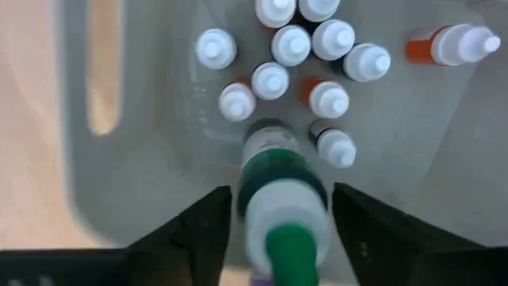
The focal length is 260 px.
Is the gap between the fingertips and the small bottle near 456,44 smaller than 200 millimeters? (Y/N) Y
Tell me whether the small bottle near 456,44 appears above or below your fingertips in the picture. above
